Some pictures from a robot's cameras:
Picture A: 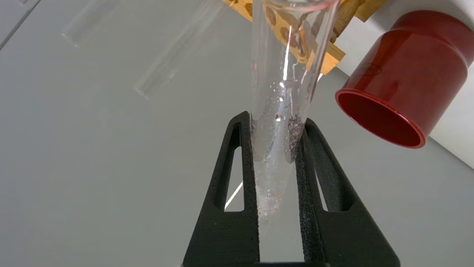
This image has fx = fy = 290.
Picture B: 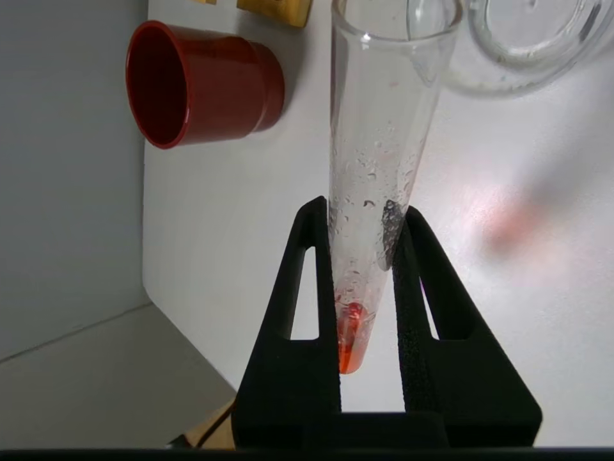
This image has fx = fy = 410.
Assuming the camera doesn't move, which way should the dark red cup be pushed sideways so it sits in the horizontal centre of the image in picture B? right
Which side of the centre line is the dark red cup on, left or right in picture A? right
